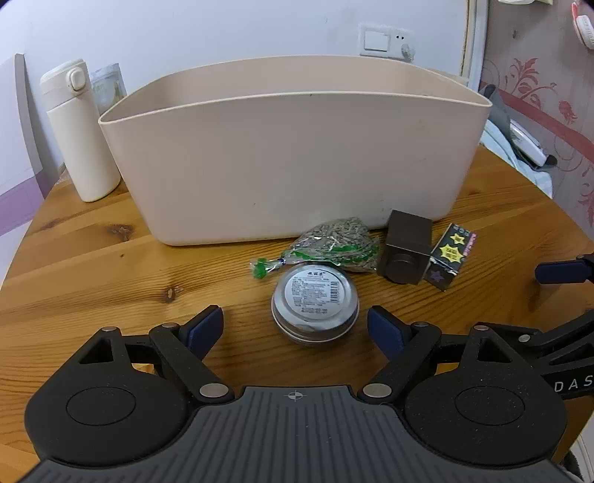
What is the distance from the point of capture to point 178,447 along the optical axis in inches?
1.57

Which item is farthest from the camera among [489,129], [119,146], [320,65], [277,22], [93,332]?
[277,22]

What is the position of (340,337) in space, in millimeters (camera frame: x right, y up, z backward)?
(27, -56, -158)

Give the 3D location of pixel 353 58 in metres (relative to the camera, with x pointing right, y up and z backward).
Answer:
(0.069, 0.220, -0.271)

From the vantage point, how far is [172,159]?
5.70 inches

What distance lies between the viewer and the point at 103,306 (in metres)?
0.17

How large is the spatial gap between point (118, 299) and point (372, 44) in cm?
70.9

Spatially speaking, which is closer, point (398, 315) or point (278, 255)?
point (398, 315)

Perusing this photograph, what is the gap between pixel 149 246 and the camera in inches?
8.58

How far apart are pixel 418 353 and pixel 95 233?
11.65 inches

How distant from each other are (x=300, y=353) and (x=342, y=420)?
0.344ft

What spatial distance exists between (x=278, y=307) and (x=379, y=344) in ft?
0.20

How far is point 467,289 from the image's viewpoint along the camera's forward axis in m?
0.18

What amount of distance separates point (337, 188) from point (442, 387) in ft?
0.45

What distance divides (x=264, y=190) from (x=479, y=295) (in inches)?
6.77

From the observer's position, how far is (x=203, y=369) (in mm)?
70

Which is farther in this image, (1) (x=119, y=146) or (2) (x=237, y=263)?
(2) (x=237, y=263)

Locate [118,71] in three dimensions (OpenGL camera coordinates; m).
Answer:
(-0.278, 0.271, -0.305)

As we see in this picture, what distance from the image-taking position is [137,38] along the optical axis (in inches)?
14.51

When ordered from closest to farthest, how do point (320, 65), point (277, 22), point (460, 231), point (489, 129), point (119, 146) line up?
1. point (119, 146)
2. point (460, 231)
3. point (320, 65)
4. point (489, 129)
5. point (277, 22)

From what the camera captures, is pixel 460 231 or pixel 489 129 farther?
pixel 489 129

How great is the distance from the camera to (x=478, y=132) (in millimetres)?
152

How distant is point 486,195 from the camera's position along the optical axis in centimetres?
26.4
